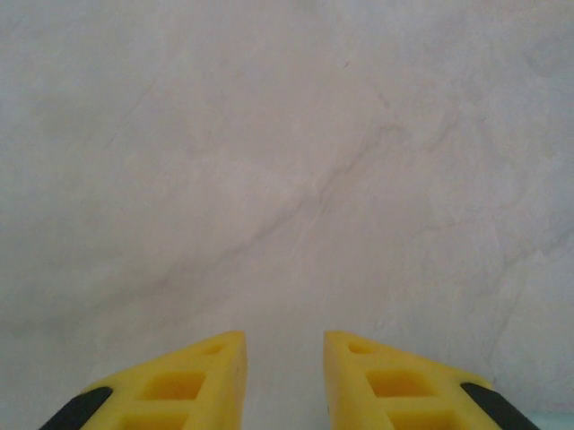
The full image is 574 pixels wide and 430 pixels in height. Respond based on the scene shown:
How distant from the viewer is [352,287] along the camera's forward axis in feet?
0.54

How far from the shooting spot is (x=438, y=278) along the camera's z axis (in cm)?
20.3

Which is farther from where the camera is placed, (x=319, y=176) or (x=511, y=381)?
(x=511, y=381)

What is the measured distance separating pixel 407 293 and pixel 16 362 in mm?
168

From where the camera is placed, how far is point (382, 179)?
0.590ft

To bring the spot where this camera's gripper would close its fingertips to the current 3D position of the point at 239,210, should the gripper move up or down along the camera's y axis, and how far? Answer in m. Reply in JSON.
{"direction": "up", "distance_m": 0.038}

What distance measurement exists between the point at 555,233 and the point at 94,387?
14.12 inches

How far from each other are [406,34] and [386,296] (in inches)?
5.67

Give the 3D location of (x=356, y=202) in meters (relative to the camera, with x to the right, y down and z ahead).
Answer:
(0.036, -0.006, 0.169)

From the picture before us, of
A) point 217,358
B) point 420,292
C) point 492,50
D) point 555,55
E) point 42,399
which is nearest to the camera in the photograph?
point 217,358

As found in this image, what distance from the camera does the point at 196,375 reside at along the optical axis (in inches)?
2.75

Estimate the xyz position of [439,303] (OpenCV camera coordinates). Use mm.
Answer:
(91, 51, 203)

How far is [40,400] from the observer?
9.9 centimetres

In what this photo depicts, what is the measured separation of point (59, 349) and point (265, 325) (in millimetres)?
70

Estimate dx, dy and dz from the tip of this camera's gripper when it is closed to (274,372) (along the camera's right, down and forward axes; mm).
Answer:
(-4, 28, 48)

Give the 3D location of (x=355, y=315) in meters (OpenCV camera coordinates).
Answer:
(0.035, 0.047, 0.167)

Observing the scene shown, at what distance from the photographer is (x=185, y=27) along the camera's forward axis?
12.5cm

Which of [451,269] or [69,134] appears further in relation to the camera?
[451,269]

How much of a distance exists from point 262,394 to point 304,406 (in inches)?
0.91

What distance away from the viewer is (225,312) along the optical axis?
13.0 centimetres

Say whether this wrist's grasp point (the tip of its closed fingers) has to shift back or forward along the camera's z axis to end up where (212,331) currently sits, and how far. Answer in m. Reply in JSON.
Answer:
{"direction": "forward", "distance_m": 0.034}

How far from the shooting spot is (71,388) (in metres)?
0.10

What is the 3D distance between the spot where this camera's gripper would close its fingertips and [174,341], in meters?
0.05

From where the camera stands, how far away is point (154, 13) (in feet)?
0.39

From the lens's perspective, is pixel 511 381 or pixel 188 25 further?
pixel 511 381

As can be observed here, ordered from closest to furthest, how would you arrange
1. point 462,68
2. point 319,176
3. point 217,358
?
point 217,358
point 319,176
point 462,68

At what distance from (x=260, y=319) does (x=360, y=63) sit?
5.13 inches
